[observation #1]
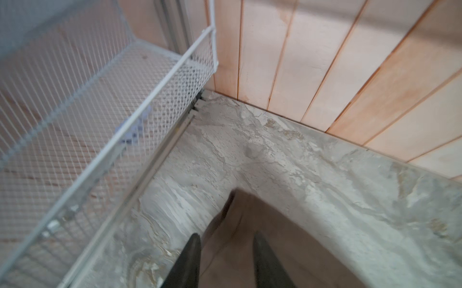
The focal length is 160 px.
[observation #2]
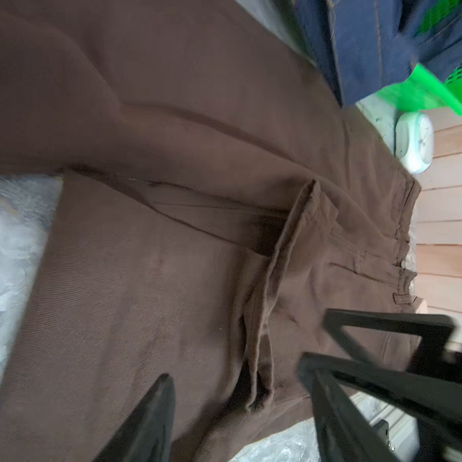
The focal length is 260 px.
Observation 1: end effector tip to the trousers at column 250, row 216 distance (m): 0.143
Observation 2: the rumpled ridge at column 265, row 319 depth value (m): 0.209
